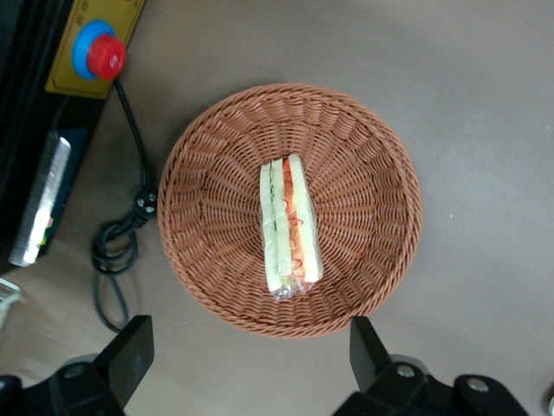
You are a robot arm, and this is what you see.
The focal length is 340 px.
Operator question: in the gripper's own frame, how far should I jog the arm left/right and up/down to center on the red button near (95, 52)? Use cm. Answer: Aligning the claw with the red button near (95, 52) in the end effector's frame takes 15.9 centimetres left and 17.5 centimetres up.
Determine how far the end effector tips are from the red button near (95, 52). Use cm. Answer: The gap from the gripper tips to the red button near (95, 52) is around 29.7 centimetres.
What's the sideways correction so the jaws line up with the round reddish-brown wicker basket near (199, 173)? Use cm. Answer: The horizontal offset in the image from the tool tip to the round reddish-brown wicker basket near (199, 173) is 8.2 centimetres left.
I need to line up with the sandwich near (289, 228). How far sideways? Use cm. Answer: To be in line with the sandwich near (289, 228), the fingertips should slide 2.3 centimetres right.
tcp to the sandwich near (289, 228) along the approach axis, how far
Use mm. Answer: Counting only the direction the gripper points, the sandwich near (289, 228) is ahead of the jaw tips by 172 millimetres.
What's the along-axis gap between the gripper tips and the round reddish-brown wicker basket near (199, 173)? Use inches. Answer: The forward distance from the fingertips along the gripper's pointing direction to the round reddish-brown wicker basket near (199, 173) is 9.9 inches.
